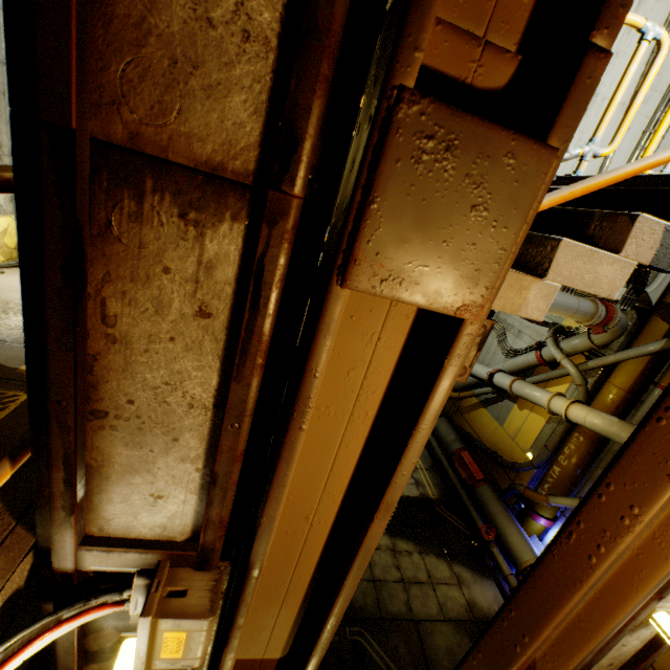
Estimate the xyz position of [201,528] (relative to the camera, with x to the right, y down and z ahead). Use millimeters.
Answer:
(-530, 767, 1331)

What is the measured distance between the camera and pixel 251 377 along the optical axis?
1019mm

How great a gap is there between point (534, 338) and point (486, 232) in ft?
39.9

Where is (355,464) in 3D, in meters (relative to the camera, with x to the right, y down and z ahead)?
(0.09, 0.55, 1.42)

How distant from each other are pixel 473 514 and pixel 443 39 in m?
11.7

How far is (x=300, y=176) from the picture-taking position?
81cm

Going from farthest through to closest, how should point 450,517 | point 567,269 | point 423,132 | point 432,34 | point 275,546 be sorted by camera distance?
point 450,517
point 567,269
point 275,546
point 432,34
point 423,132

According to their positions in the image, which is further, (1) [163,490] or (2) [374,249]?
(1) [163,490]

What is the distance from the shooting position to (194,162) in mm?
825

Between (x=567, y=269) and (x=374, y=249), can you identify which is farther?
(x=567, y=269)

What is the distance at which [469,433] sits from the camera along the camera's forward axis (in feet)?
42.9

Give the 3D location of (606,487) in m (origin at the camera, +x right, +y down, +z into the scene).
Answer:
(1.42, 0.80, 1.75)

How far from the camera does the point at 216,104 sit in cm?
78

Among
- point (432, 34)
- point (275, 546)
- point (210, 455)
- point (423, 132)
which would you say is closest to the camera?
point (423, 132)

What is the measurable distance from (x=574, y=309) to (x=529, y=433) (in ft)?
17.0

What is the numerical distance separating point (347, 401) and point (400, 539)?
930 cm

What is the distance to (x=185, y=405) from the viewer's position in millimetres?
1098

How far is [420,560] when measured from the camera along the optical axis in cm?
845

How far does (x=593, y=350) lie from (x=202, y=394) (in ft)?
36.5

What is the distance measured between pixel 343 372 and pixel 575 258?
1.60 metres

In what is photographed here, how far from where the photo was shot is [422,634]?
693 cm

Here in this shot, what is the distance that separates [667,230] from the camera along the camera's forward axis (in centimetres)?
191

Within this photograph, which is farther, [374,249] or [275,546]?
[275,546]
